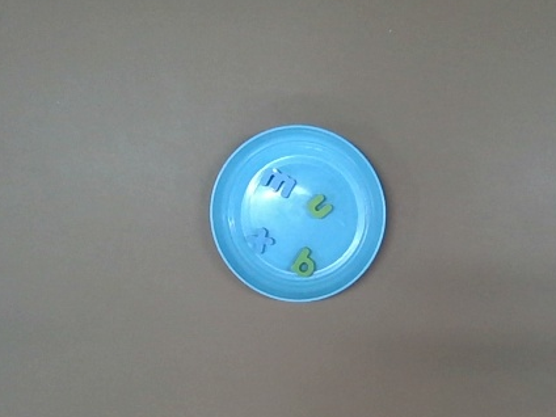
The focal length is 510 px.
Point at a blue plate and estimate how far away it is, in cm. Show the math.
Position in the image: (298, 213)
Endpoints: (210, 213), (384, 213)
Apparent size = 384 - 210 = 174 px
Physical size: about 19.9 cm
Depth = focal length * physical size / apparent size = 510 * 19.9 / 174 = 58.3 cm
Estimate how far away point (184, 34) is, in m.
0.572
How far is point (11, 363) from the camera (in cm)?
62.2
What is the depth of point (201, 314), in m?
0.618
